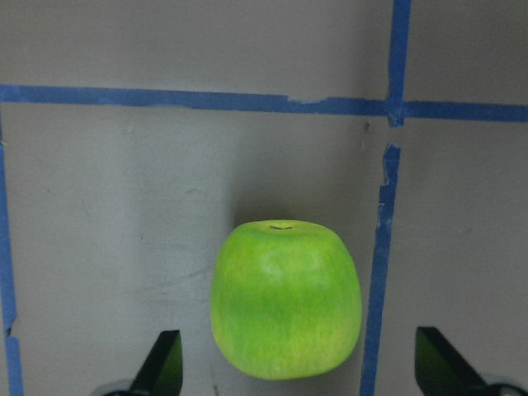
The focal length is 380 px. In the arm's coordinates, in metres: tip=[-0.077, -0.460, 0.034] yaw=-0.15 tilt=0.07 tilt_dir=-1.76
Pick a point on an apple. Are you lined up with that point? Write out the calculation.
Apple: pixel (285, 301)
Spot straight below the gripper: (293, 318)
Gap right in the image ≈ -0.003 m
Gap up in the image ≈ 0.008 m
Image right, in the arm's axes = (cos(yaw), sin(yaw)) = (cos(-0.15), sin(-0.15)) = (0.989, -0.149)
Image up, in the arm's axes = (-sin(yaw), cos(yaw)) = (0.149, 0.989)
Move = gap right × image right + gap up × image up = -0.003 × (0.989, -0.149) + 0.008 × (0.149, 0.989) = (-0.002, 0.008) m
New position = tip + move = (-0.077, -0.460) + (-0.002, 0.008) = (-0.079, -0.452) m
Distance to move = √((-0.002)² + 0.008²) = 0.008 m
Lined up (within 0.02 m)? 0.008 < 0.02, so yes
